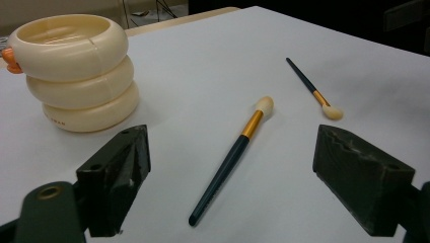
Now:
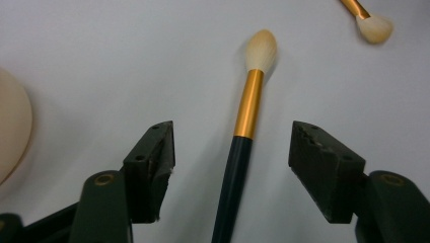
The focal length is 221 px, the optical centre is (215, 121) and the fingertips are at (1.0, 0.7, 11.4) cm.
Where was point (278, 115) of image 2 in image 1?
[267, 140]
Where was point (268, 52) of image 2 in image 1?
[268, 104]
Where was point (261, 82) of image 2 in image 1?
[260, 117]
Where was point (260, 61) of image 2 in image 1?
[262, 107]
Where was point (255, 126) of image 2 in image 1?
[252, 134]
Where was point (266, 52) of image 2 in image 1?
[267, 104]
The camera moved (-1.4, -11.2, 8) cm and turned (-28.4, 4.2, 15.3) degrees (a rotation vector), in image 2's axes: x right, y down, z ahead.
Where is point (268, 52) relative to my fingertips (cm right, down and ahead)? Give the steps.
Same point in image 1: (268, 104)
Lens distortion: small
With the camera's turn undone = (268, 104) rotated by (28.4, -4.2, -15.3) degrees = (236, -34)
Shift in y = -34 - 52 = -86 px
Pixels from centre = -34 - 121 = -155 px
Depth = (focal length * move down - pixels from centre * move ahead) / shift = (221 * (-11.2) - (-155) * 8) / (-86) = (-2475.2 - (-1240)) / (-86) = -1235.2 / (-86) = 14.4 cm
Right of the camera = (x - centre x) * depth / focal length = (268 - 215) * 14.4 / 221 = 3.5 cm
Down from the camera = (y - centre y) * depth / focal length = (52 - 121) * 14.4 / 221 = -4.5 cm
From the fingertips = (right, down, depth) - fingertips = (3.5, -4.5, 14.4) - (1.0, 0.7, 11.4) = (2.5, -5.2, 3.0) cm
Would closing now pinch that exact spot? no
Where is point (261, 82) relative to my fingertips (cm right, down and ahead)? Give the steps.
Same point in image 1: (260, 117)
Lens distortion: small
With the camera's turn undone = (260, 117) rotated by (28.4, -4.2, -15.3) degrees = (230, -14)
Shift in y = -14 - 82 = -96 px
Pixels from centre = -14 - 121 = -135 px
Depth = (focal length * move down - pixels from centre * move ahead) / shift = (221 * (-11.2) - (-135) * 8) / (-96) = (-2475.2 - (-1080)) / (-96) = -1395.2 / (-96) = 14.5 cm
Right of the camera = (x - centre x) * depth / focal length = (261 - 215) * 14.5 / 221 = 3.0 cm
Down from the camera = (y - centre y) * depth / focal length = (82 - 121) * 14.5 / 221 = -2.6 cm
From the fingertips = (right, down, depth) - fingertips = (3.0, -2.6, 14.5) - (1.0, 0.7, 11.4) = (2.0, -3.3, 3.1) cm
Would closing now pinch that exact spot? no
